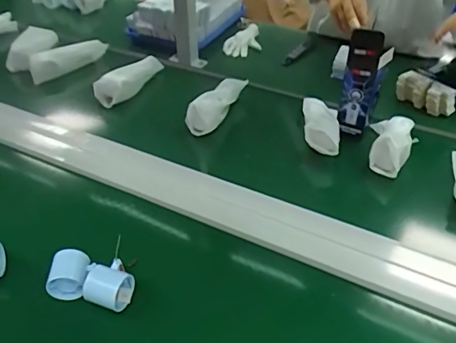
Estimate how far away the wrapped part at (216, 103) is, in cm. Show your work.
Endpoints: (188, 128), (248, 80)
Actual span: about 17.1 cm
Span in pixels = sqrt((248 - 188)^2 + (128 - 80)^2) = 77 px
Focal length: about 470 px
Depth = focal length * actual span / span in pixels = 470 * 17.1 / 77 = 104.4 cm
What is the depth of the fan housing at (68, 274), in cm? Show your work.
Endpoints: (74, 248), (61, 300)
Actual span: about 7.7 cm
Span in pixels = sqrt((74 - 61)^2 + (300 - 248)^2) = 54 px
Depth = focal length * actual span / span in pixels = 470 * 7.7 / 54 = 67.0 cm
